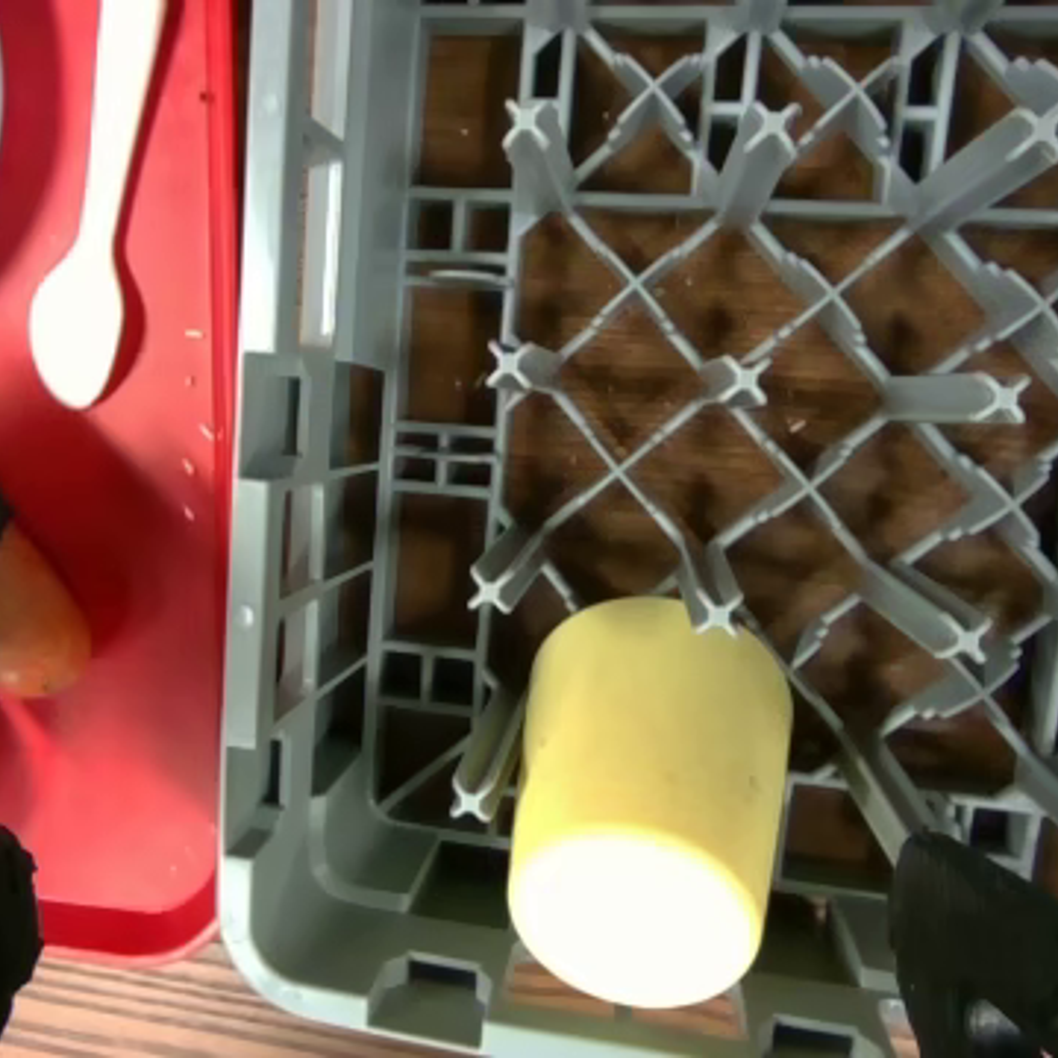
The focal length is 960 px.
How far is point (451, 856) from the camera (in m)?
0.309
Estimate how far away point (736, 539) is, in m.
0.289
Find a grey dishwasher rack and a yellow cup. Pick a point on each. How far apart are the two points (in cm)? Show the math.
Grey dishwasher rack: at (853, 383), depth ≈ 28.4 cm
Yellow cup: at (648, 794), depth ≈ 20.9 cm
Gap across the image ≈ 12.7 cm
Depth gap = 28.4 - 20.9 = 7.5 cm
Distance = √(gap across the image² + depth gap²) = √(12.7² + 7.5²) = 14.7 cm
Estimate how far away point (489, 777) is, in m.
0.235
